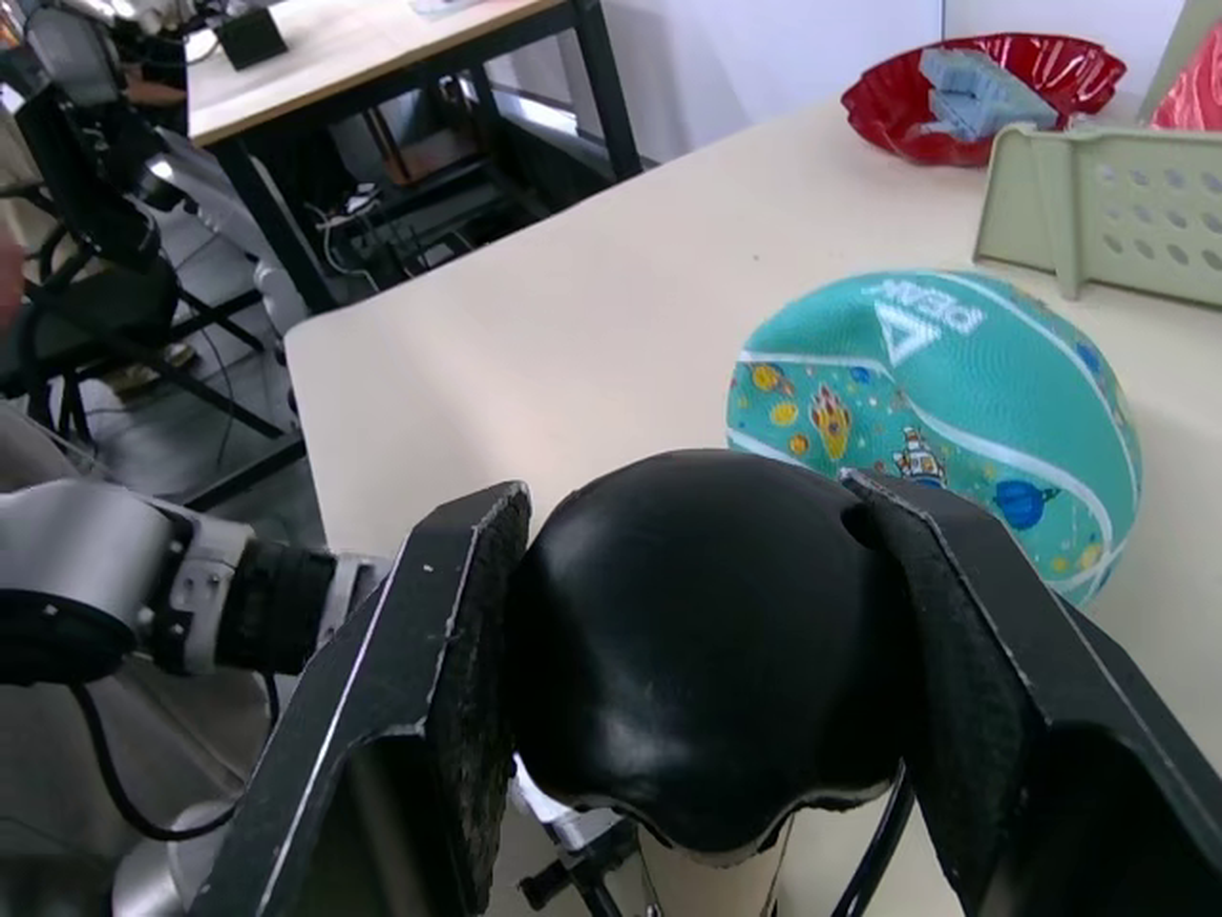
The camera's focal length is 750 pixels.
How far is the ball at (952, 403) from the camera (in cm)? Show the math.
Real size ≈ 16.6 cm
Endpoints: (767, 319), (1141, 489)
Size in pixels = √((1141 - 767)² + (489 - 319)²) = 411 px
Distance = focal length · real size / size in pixels = 750 · 16.6 / 411 = 30.3 cm
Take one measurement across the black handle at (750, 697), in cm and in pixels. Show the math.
Real size ≈ 4.4 cm
Endpoints: (564, 502), (853, 806)
Size in pixels = √((853 - 564)² + (806 - 502)²) = 419 px
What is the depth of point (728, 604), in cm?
7.3
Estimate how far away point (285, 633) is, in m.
0.329
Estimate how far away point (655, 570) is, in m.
0.076
